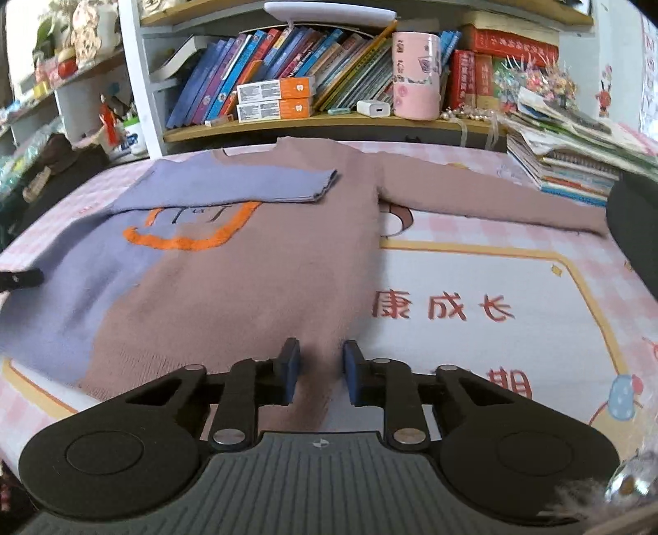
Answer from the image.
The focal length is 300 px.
direct distance the spot at (100,122)–the spot at (561,239) (centimeters): 121.0
range to the spot at (100,122) (centimeters): 74.8
the spot at (561,406) depth (centimeters): 12.3
the spot at (561,239) vs the spot at (161,324) closest: spot at (161,324)
dist the spot at (370,209) to the spot at (110,174) (centimeters): 63.5
Euclidean the spot at (561,406)–the spot at (360,293) (centimeters): 15.4
camera-to-spot at (370,209) distance (centimeters): 28.7
